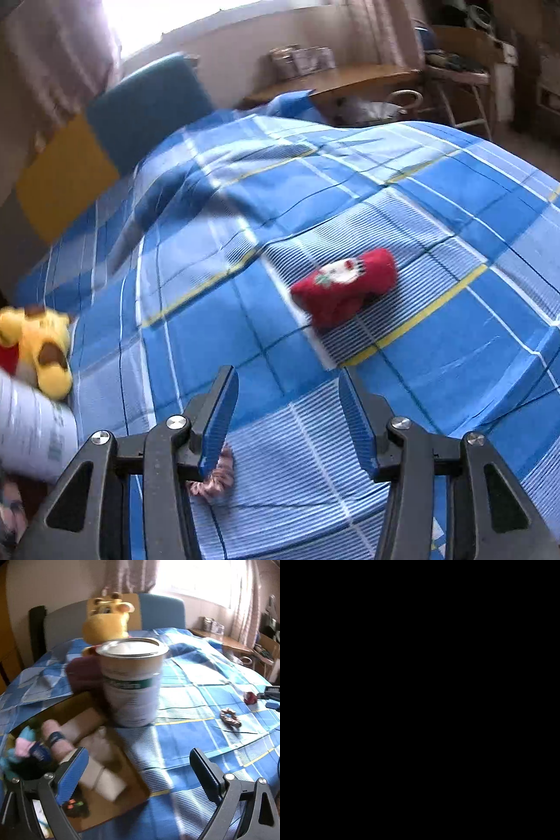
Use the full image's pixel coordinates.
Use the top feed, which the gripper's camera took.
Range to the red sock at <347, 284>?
180 mm
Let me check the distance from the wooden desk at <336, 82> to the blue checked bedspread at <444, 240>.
762 mm
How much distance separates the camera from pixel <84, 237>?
565 mm
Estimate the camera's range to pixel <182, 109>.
673 mm
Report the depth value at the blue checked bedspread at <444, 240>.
218 mm
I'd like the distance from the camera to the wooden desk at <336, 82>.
673 mm
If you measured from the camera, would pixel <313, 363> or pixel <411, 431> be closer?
Pixel <411, 431>
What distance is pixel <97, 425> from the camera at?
218 mm
